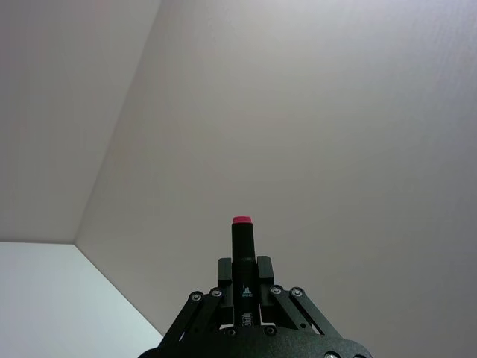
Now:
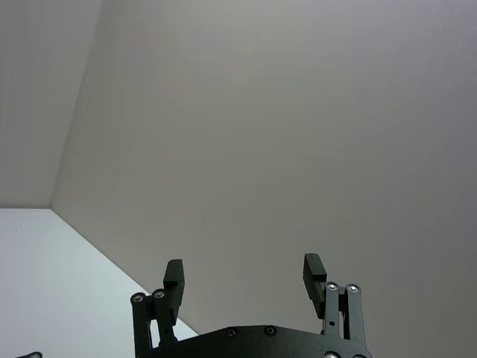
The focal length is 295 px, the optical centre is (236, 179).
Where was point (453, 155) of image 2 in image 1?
[446, 223]
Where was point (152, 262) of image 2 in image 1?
[166, 305]
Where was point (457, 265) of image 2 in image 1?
[455, 330]
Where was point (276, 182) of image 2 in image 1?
[285, 236]
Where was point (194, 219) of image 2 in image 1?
[208, 266]
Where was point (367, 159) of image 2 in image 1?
[368, 221]
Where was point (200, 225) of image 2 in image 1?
[214, 272]
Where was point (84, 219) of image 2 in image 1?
[105, 258]
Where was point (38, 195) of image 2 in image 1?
[65, 232]
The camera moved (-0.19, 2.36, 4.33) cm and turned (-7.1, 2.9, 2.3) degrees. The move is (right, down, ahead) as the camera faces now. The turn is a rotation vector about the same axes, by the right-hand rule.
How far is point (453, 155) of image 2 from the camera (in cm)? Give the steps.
In image 1: (446, 223)
Lens distortion: small
Without the rotation = (446, 223) rotated by (7.1, -2.9, -2.3) degrees = (423, 177)
Shift in x = 423 − 453 = -30 px
Pixels from centre = 423 − 236 = 187 px
Depth = (focal length × move right − pixels from centre × move ahead) ÷ shift = (295 × (-0.19) − 187 × 4.33) ÷ (-30) = (-56.05 − 809.71) ÷ (-30) = -865.76 ÷ (-30) = 28.9 cm
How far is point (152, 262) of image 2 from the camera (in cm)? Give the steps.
In image 1: (166, 305)
Lens distortion: small
Without the rotation = (166, 305) rotated by (7.1, -2.9, -2.3) degrees = (158, 268)
Shift in x = 158 − 152 = 6 px, too small to triangulate
Depth ≈ 52.9 cm
